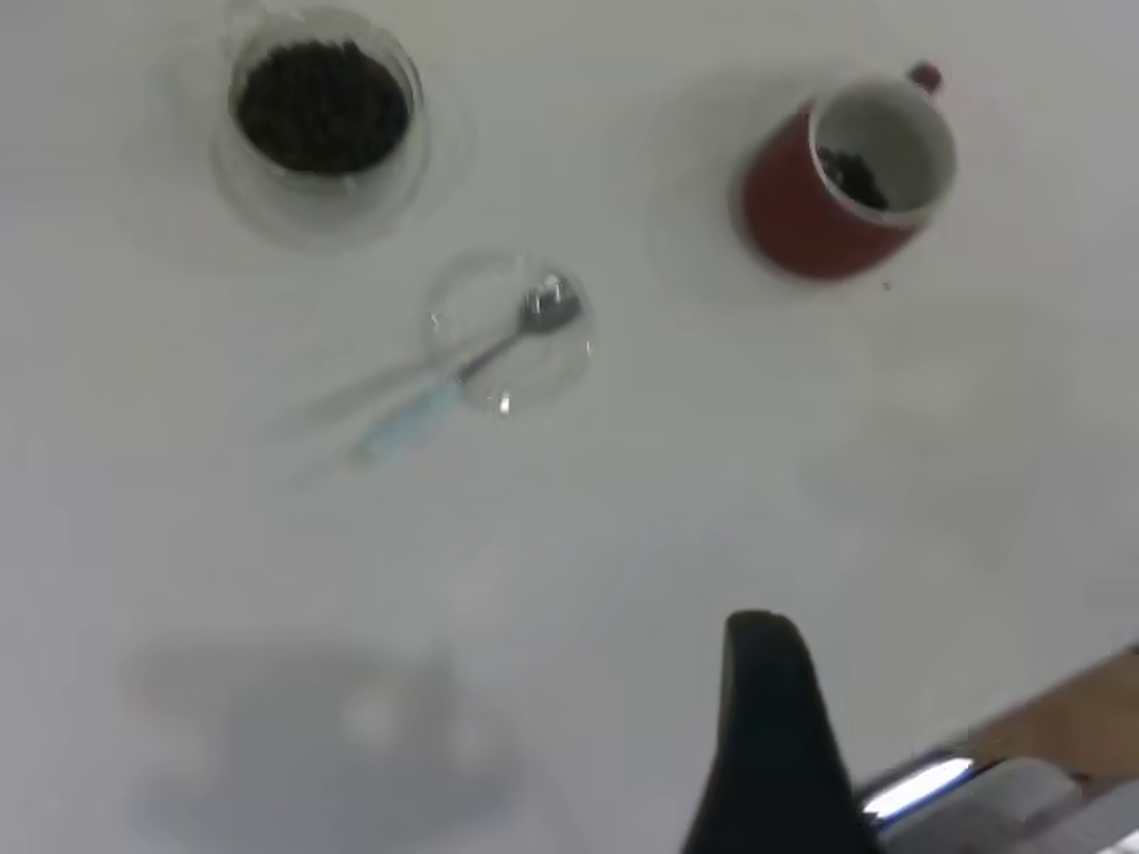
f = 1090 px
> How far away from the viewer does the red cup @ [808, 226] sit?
~21.1 in
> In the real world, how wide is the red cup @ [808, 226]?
~4.3 in
